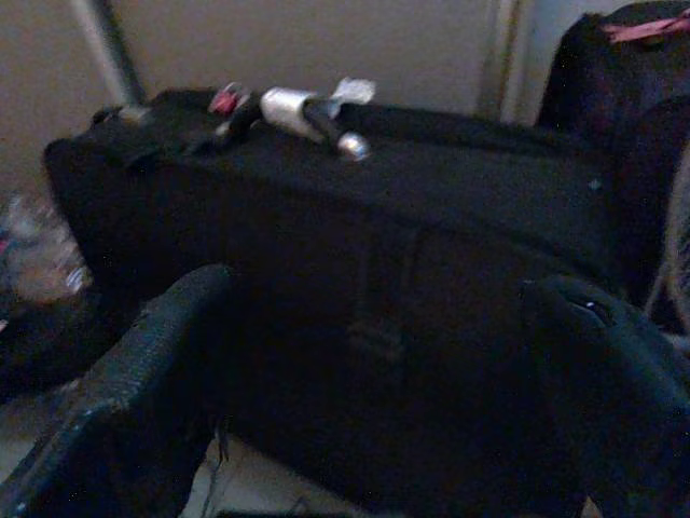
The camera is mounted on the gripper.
Q: Answer this for the image: the spot at pixel column 94, row 75 closer to the camera than the spot at pixel column 368, row 95? Reply YES or NO.
A: NO
Q: Estimate the real-world distance between the spot at pixel column 368, row 95 and the spot at pixel column 182, row 324. Report lengths in cm. Round it.
A: 54 centimeters
Q: Distance of the spot at pixel column 149, row 86 from the lens? Report lengths in cm. Round it.
A: 80 centimeters
